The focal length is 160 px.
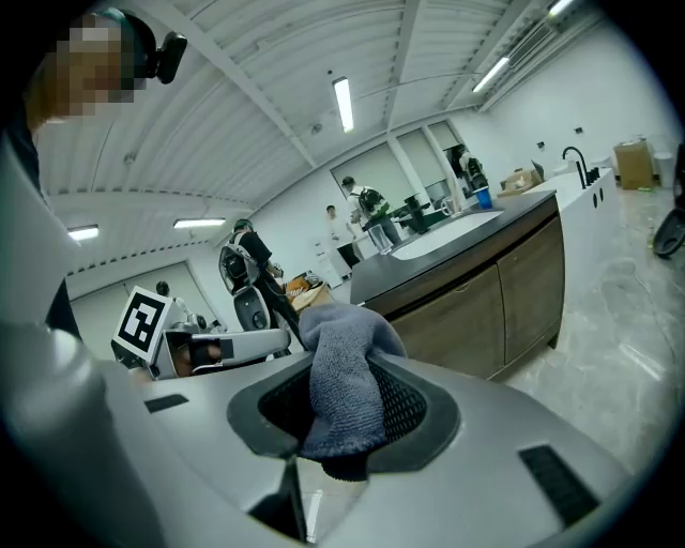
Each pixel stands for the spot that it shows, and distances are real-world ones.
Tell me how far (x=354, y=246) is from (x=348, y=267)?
26.19 inches

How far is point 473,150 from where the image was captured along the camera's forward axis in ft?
9.138

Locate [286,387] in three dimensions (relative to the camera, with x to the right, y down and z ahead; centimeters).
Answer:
(-2.7, 5.3, 6.3)

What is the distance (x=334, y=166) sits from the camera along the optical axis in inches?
137.07

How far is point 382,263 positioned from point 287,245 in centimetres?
380.7

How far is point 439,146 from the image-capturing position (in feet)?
9.955

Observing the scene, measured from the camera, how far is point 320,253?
3797 millimetres

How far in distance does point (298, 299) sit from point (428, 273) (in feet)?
6.845

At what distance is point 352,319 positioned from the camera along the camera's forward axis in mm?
101

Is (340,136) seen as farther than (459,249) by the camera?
Yes

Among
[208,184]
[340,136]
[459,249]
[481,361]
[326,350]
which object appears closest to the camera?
[326,350]

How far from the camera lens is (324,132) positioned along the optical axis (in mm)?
2491

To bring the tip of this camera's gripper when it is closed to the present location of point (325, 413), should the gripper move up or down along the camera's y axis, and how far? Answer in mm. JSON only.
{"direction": "down", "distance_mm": 21}

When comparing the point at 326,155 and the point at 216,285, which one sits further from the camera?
the point at 216,285

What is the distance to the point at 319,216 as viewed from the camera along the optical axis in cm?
377.9

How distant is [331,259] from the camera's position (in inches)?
153.77

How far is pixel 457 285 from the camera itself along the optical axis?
365mm

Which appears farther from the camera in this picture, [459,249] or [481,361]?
[481,361]

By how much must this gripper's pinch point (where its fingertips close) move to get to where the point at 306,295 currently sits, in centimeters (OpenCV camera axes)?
(-51.8, 26.2, 210.7)

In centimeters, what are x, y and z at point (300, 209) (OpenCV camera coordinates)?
(-108.3, -158.1, 375.8)

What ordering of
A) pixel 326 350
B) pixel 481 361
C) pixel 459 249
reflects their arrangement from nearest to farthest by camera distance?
pixel 326 350
pixel 459 249
pixel 481 361

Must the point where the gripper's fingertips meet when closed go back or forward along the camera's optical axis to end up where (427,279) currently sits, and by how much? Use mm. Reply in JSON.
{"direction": "forward", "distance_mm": 253}

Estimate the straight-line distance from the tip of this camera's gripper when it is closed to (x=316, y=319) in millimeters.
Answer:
25

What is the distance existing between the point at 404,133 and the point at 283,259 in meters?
4.459

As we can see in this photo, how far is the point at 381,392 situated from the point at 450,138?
5277 mm

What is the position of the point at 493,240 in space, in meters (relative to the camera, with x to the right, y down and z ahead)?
(0.386, -0.086, 0.325)

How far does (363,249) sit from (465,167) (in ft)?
10.815
